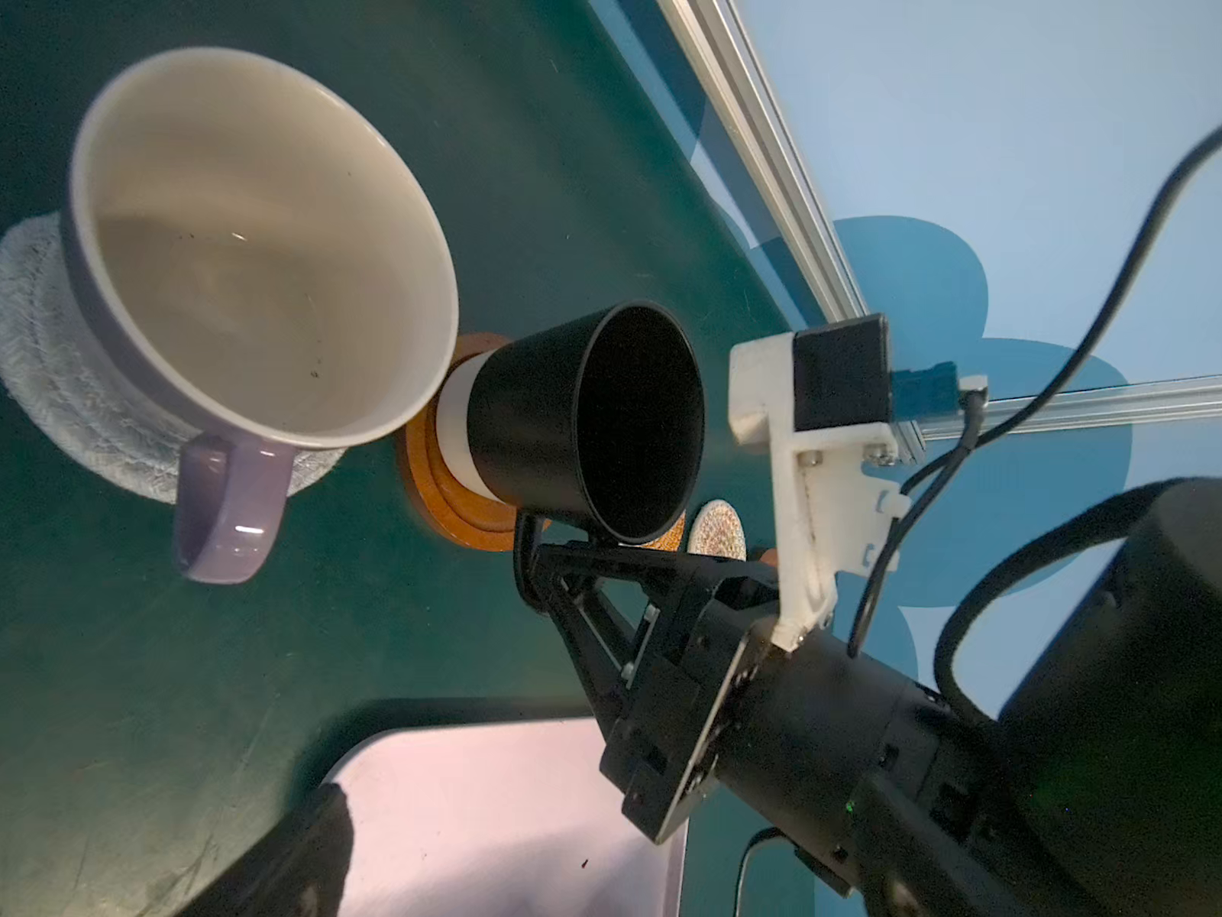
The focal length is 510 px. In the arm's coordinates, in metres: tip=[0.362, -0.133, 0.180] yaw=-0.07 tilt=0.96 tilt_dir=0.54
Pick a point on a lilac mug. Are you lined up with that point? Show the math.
Lilac mug: at (257, 247)
Spot straight below the gripper: (271, 654)
Gap right in the image: about -0.011 m
Gap up in the image: about 0.143 m
Image right, in the arm's axes = (cos(yaw), sin(yaw)) = (cos(-0.07), sin(-0.07)) = (0.998, -0.070)
Image up, in the arm's axes = (-sin(yaw), cos(yaw)) = (0.070, 0.998)
Move = gap right * image right + gap up * image up = -0.011 * (0.998, -0.070) + 0.143 * (0.070, 0.998) = (-0.001, 0.143) m
Target = tip + move = (0.362, -0.133) + (-0.001, 0.143) = (0.361, 0.010) m
Length of the move = sqrt((-0.001)^2 + 0.143^2) = 0.143 m
Lined up (within 0.02 m)? 0.143 >= 0.02, so no
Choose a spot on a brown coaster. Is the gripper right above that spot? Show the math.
Brown coaster: at (432, 491)
Spot straight below the gripper: (271, 654)
Gap right in the image: about 0.063 m
Gap up in the image: about 0.061 m
Image right, in the arm's axes = (cos(yaw), sin(yaw)) = (cos(-0.07), sin(-0.07)) = (0.998, -0.070)
Image up, in the arm's axes = (-sin(yaw), cos(yaw)) = (0.070, 0.998)
Move = gap right * image right + gap up * image up = 0.063 * (0.998, -0.070) + 0.061 * (0.070, 0.998) = (0.067, 0.056) m
Target = tip + move = (0.362, -0.133) + (0.067, 0.056) = (0.429, -0.077) m
Length of the move = sqrt(0.067^2 + 0.056^2) = 0.087 m
Lined up (within 0.02 m)? 0.087 >= 0.02, so no
